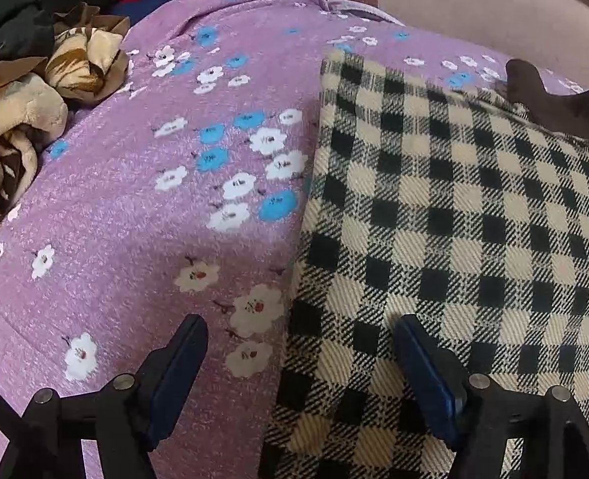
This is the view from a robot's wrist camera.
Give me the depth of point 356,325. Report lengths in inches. Around 4 inches.
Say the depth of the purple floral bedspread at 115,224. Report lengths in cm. 17 centimeters or so.
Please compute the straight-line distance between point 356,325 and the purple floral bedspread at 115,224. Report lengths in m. About 0.15 meters apart.
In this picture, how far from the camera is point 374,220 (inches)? Roughly 5 inches from the viewpoint.
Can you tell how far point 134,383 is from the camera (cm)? 7 centimeters from the camera.
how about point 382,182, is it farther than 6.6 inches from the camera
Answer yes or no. No
